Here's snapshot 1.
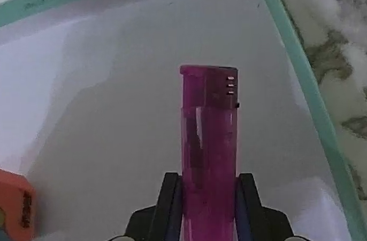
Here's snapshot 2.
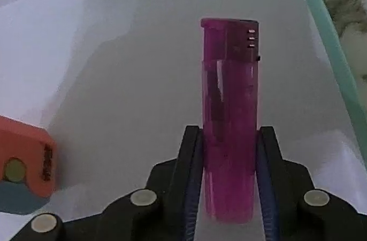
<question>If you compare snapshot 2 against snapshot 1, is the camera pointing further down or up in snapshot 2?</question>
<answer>down</answer>
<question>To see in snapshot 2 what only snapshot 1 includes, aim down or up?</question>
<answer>up</answer>
